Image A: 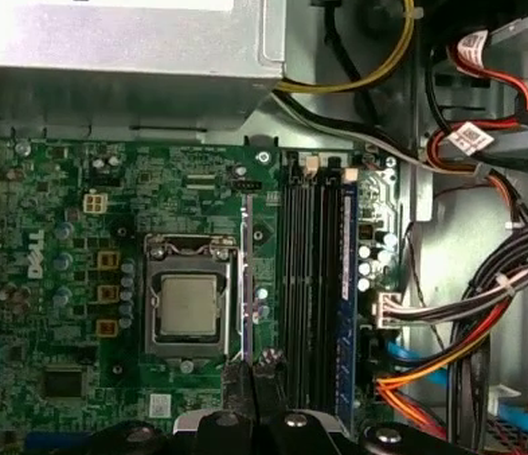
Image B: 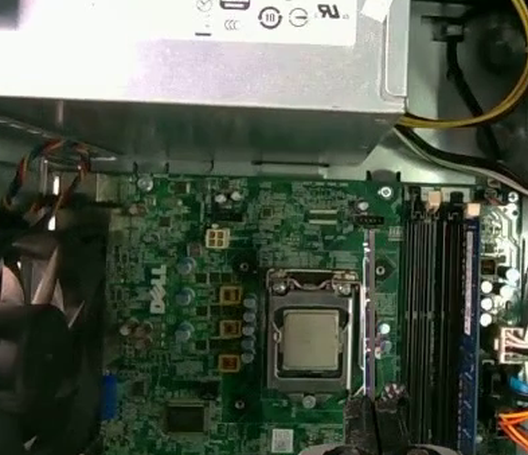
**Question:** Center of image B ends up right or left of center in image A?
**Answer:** Left.

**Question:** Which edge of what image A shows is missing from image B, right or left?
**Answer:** Right.

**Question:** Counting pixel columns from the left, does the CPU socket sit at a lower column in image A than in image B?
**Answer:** Yes.

